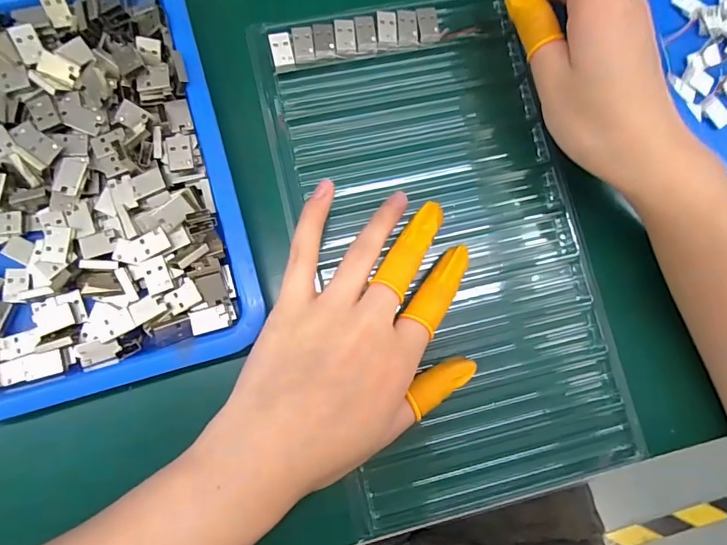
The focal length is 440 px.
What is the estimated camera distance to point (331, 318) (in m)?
0.20

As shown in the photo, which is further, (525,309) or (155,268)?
(525,309)

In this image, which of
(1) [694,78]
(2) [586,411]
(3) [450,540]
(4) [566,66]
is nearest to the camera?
(4) [566,66]

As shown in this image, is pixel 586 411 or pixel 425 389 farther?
pixel 586 411

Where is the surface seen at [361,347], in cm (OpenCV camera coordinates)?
(-0.1, 3.3, 19.5)

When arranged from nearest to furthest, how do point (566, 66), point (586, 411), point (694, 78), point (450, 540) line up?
point (566, 66) → point (586, 411) → point (694, 78) → point (450, 540)

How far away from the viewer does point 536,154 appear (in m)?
0.27

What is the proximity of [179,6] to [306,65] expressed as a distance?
7.2 centimetres

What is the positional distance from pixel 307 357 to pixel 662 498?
1141 millimetres

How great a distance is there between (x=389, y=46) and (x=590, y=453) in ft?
0.86

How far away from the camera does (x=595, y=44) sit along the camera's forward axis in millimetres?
202

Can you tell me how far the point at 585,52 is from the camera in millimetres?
205

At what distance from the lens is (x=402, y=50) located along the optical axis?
0.27 m

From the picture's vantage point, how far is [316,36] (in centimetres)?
25.9

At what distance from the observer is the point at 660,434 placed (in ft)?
0.82

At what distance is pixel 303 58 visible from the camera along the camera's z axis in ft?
0.85

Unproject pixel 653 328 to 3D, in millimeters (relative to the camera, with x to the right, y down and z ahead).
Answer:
(164, 32, 253)

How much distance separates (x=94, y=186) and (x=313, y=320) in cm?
13.9

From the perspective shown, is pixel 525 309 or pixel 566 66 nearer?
pixel 566 66

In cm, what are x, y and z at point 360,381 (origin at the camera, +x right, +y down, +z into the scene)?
(-0.1, 4.7, 19.3)

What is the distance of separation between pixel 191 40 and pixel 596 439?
1.018 feet

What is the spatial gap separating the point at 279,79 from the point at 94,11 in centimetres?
9.8

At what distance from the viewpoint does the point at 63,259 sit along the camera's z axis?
0.22 m
